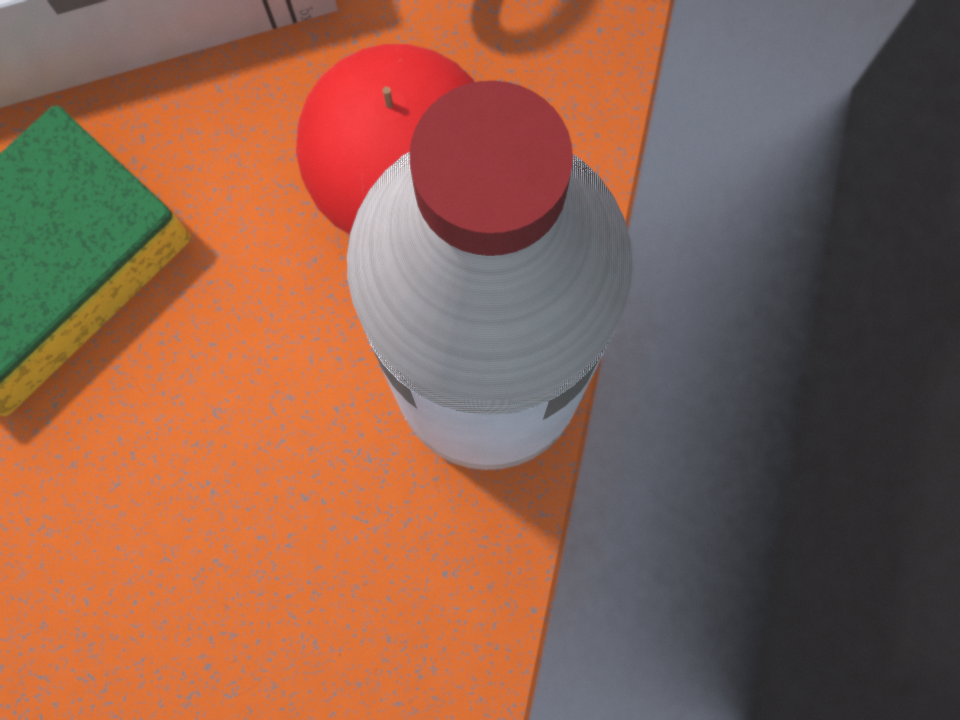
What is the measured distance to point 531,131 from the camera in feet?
0.62

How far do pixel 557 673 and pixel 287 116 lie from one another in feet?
3.20

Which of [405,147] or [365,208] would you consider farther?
[405,147]

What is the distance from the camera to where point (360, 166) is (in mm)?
337

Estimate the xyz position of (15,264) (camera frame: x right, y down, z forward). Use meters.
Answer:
(-0.164, -0.034, 0.362)

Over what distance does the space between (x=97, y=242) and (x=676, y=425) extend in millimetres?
1026

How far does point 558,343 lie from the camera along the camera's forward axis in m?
0.23

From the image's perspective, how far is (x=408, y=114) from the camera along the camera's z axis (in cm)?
33.5

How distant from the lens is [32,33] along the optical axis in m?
0.37

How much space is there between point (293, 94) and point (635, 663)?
99.4 cm

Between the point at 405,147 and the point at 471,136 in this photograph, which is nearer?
the point at 471,136

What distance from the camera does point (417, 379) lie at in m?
0.24

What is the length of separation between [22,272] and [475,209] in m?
0.24

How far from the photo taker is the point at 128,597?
14.41 inches

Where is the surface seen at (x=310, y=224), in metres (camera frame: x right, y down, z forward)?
(-0.065, -0.052, 0.397)

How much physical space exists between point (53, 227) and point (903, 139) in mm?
1001

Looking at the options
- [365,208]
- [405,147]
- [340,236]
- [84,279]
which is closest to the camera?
[365,208]

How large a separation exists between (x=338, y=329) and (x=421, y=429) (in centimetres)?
7.3

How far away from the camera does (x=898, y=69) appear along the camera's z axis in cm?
120.5

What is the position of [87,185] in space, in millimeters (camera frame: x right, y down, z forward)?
(-141, -63, 369)

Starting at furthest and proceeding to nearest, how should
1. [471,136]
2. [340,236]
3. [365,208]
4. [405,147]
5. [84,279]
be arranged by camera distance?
[340,236] → [84,279] → [405,147] → [365,208] → [471,136]

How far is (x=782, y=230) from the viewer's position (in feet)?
4.47

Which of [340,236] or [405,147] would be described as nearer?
[405,147]
